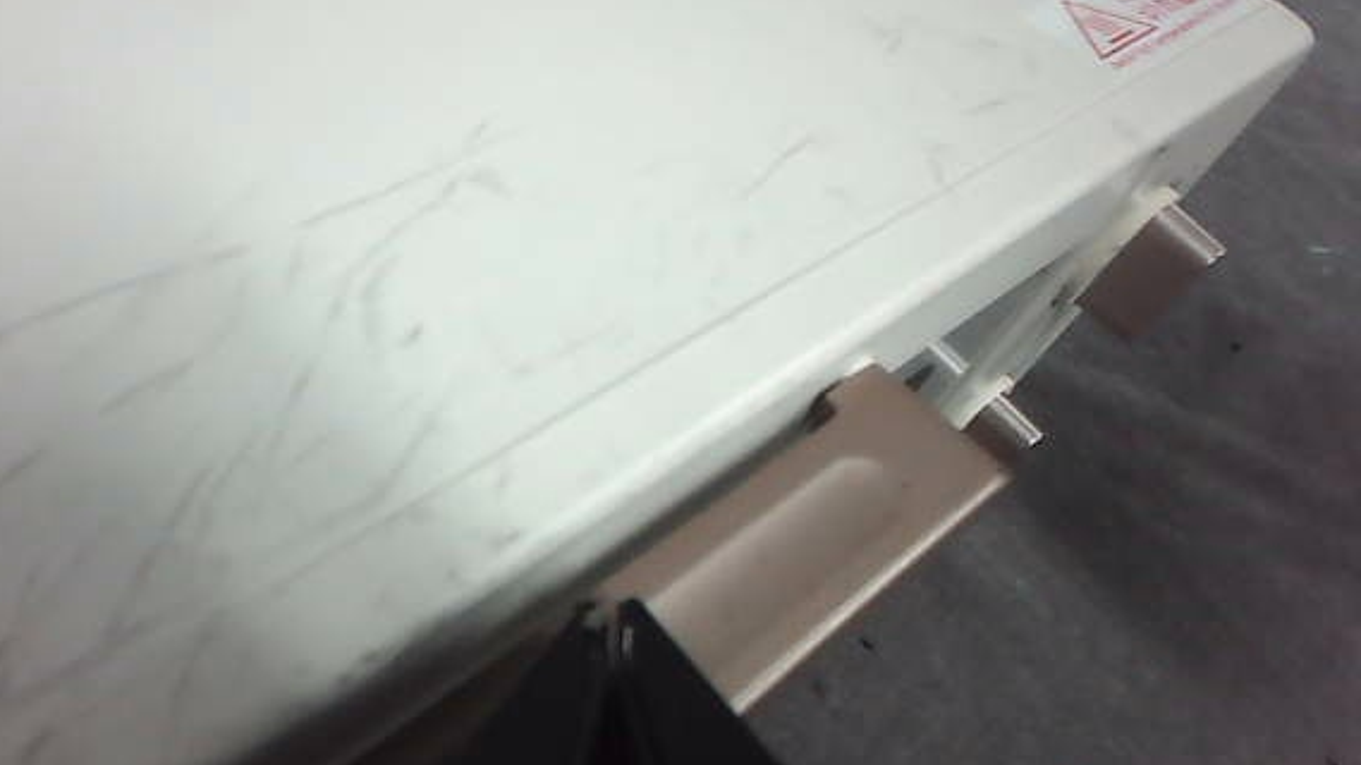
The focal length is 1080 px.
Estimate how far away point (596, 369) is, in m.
0.137
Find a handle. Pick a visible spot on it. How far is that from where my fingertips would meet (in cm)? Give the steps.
Where the fingertips would meet: at (622, 634), depth ≈ 12.3 cm
Handle: at (835, 529), depth ≈ 14.6 cm
Ahead = object depth - fingertip depth = 14.6 - 12.3 = 2.3 cm
Right of the fingertips ≈ 2.9 cm
Down from the fingertips ≈ -0.9 cm
Distance = sqrt(ahead^2 + right^2 + down^2) = sqrt(2.3^2 + 2.9^2 + (-0.9)^2) = 3.8 cm
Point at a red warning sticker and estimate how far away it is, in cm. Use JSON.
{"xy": [1139, 15], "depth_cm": 21.5}
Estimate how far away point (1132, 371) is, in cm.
45.9
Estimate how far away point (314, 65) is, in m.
0.157
